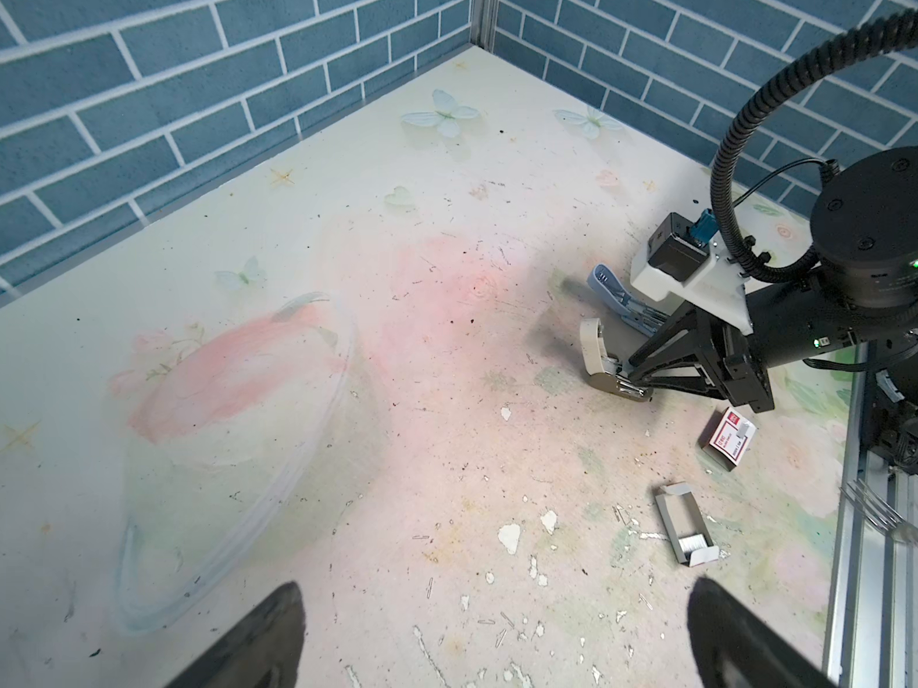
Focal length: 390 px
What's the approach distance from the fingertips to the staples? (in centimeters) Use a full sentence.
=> Measured along the approach axis, the fingertips are short of the staples by 16.5 cm.
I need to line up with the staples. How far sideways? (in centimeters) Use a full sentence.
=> Measured sideways from the fingers, the position of the staples is 16.9 cm to the right.
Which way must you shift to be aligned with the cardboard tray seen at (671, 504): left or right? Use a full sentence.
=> Measured against the claw, the cardboard tray lies right.
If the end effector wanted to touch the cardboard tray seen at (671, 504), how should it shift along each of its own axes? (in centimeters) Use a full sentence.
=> In the gripper's frame, the offset from the fingertips to the cardboard tray seen at (671, 504) is 15.9 cm to the right, 16.2 cm down and 19.3 cm forward.
